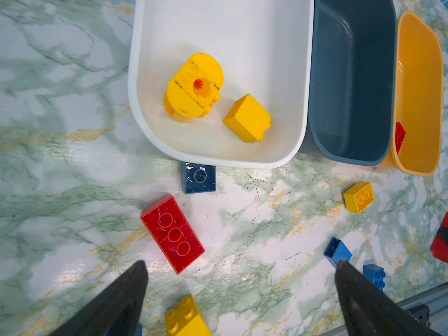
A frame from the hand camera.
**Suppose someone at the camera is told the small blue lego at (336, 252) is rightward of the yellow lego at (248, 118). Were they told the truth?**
Yes.

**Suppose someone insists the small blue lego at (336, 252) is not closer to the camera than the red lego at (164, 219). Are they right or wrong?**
Right.

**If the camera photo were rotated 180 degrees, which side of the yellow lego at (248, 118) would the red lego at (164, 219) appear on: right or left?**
Right.

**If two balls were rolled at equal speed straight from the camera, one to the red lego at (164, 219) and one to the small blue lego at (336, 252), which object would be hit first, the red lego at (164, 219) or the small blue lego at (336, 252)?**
The red lego.

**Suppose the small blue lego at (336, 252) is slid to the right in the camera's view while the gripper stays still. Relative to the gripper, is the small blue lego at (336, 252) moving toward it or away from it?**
Away from it.

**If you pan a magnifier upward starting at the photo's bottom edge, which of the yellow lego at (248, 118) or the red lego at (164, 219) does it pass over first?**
The red lego.

